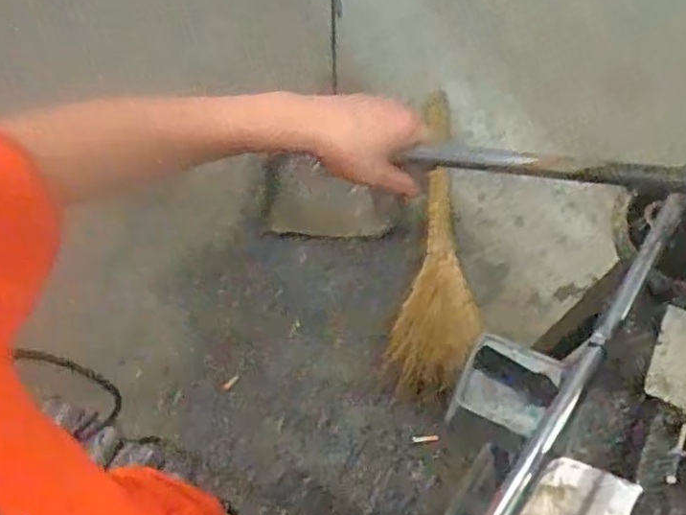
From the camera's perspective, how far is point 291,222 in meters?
1.53

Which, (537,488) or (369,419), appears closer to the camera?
(537,488)

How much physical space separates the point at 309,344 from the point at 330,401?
13.5cm

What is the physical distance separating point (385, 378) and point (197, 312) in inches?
17.71

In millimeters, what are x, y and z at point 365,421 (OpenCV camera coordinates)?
(48, 350, 1401)

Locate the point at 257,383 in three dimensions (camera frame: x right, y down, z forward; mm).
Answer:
(-189, 276, 1431)

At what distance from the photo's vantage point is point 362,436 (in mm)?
1387

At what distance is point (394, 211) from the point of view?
152.2 centimetres

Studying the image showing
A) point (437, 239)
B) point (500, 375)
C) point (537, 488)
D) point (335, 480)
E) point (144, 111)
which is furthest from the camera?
point (437, 239)

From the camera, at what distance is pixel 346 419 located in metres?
1.40

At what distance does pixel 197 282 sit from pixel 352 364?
0.41 metres

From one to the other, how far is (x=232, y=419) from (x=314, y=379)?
7.75 inches

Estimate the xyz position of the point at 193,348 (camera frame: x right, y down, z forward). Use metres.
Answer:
(-0.335, 0.203, 1.444)

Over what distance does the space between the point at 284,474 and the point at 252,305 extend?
1.226ft

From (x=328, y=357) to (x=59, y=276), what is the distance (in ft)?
2.03

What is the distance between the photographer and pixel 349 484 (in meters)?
1.35

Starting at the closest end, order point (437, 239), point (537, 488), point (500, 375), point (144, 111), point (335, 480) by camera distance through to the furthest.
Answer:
point (144, 111), point (537, 488), point (500, 375), point (335, 480), point (437, 239)

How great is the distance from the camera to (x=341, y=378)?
143.9cm

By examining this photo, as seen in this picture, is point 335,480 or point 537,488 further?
point 335,480

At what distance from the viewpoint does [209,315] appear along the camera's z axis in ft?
4.85

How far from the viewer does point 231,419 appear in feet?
4.56

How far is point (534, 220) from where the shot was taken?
1.60 m

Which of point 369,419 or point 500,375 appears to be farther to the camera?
point 369,419
